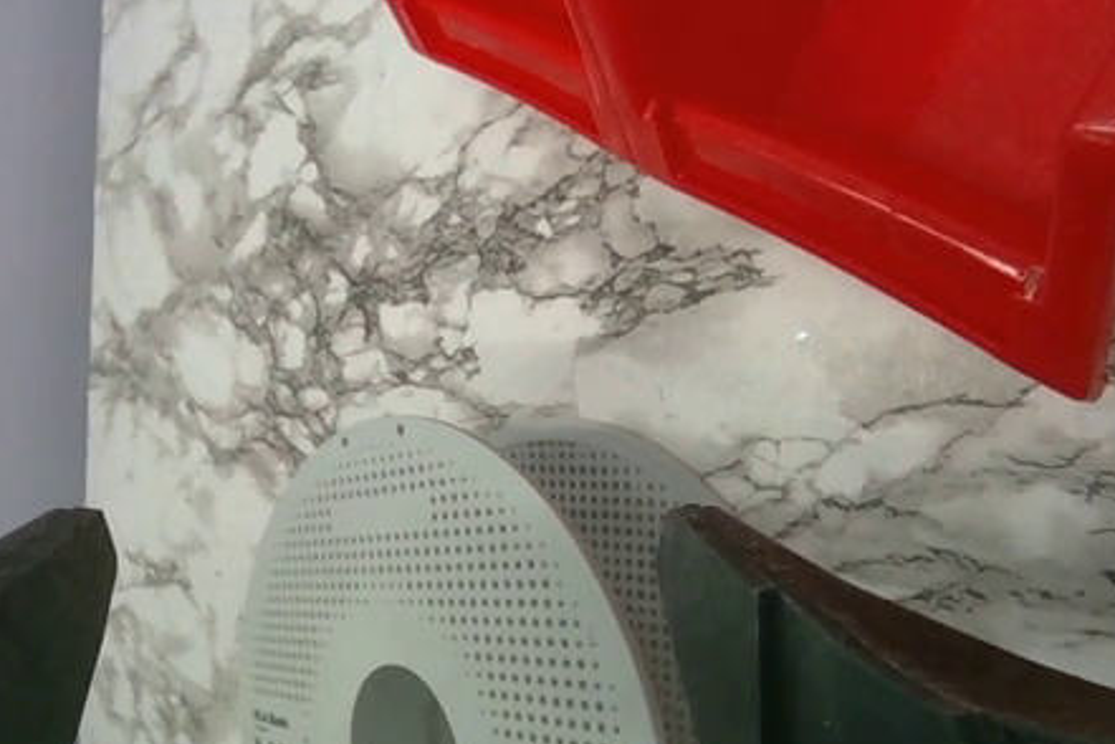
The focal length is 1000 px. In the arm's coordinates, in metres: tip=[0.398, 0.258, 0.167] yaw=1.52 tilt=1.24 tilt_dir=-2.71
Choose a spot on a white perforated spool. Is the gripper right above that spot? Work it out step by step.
White perforated spool: at (413, 555)
Spot straight below the gripper: (902, 523)
Offset right in the picture: about -0.106 m
Offset up in the picture: about -0.007 m
Picture right, in the arm's axes = (cos(yaw), sin(yaw)) = (cos(1.52), sin(1.52)) = (0.051, 0.999)
Picture up, in the arm's axes = (-sin(yaw), cos(yaw)) = (-0.999, 0.051)
Move = offset right * picture right + offset up * picture up = -0.106 * (0.051, 0.999) + (-0.007) * (-0.999, 0.051) = (0.002, -0.106) m
Goal = tip + move = (0.398, 0.258) + (0.002, -0.106) = (0.400, 0.152) m
Length of the move = sqrt(0.002^2 + (-0.106)^2) = 0.106 m
Lined up (within 0.02 m)? 0.106 >= 0.02, so no
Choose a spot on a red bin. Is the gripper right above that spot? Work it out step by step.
Red bin: at (908, 24)
Spot straight below the gripper: (902, 523)
Offset right in the picture: about 0.015 m
Offset up in the picture: about 0.117 m
Picture right, in the arm's axes = (cos(yaw), sin(yaw)) = (cos(1.52), sin(1.52)) = (0.051, 0.999)
Picture up, in the arm's axes = (-sin(yaw), cos(yaw)) = (-0.999, 0.051)
Move = offset right * picture right + offset up * picture up = 0.015 * (0.051, 0.999) + 0.117 * (-0.999, 0.051) = (-0.116, 0.021) m
Goal = tip + move = (0.398, 0.258) + (-0.116, 0.021) = (0.282, 0.279) m
Length of the move = sqrt((-0.116)^2 + 0.021^2) = 0.118 m
Lined up (within 0.02 m)? 0.118 >= 0.02, so no
